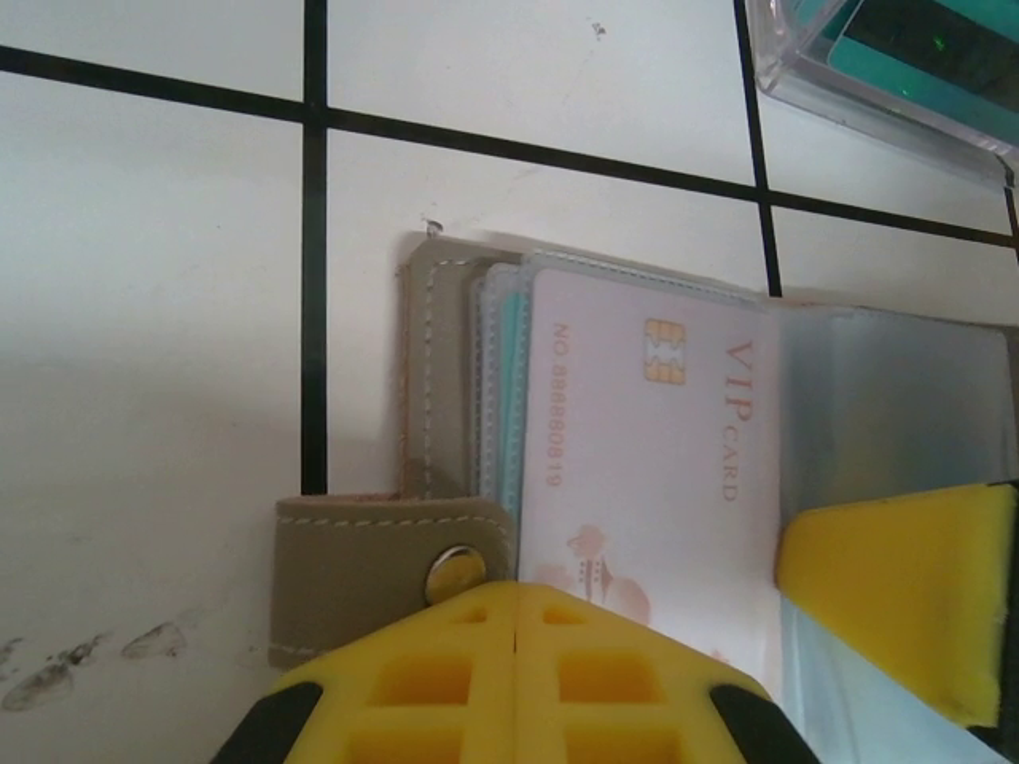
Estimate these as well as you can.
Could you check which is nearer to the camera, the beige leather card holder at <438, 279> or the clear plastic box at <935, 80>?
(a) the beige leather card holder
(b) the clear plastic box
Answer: a
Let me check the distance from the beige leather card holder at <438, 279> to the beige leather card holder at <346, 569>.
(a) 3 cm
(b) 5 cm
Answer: b
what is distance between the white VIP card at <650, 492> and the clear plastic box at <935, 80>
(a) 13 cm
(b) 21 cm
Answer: a
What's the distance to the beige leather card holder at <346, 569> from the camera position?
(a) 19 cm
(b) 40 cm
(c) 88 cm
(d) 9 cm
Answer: d
